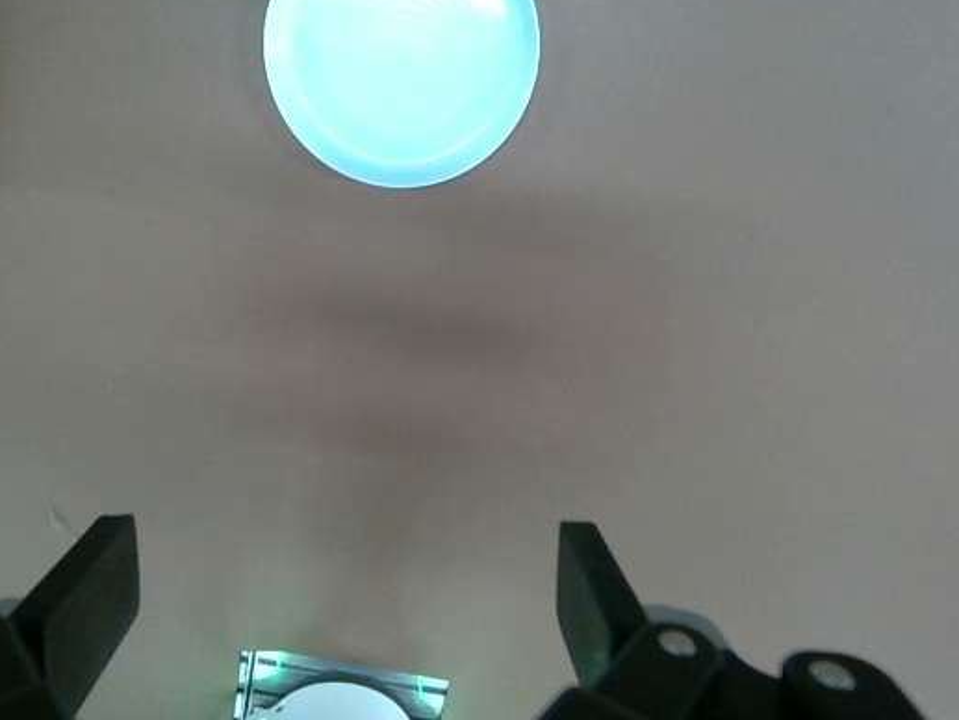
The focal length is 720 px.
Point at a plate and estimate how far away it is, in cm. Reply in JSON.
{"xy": [403, 34], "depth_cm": 49.2}
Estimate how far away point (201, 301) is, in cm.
56.1
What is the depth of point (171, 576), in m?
0.644
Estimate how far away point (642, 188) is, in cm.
52.0
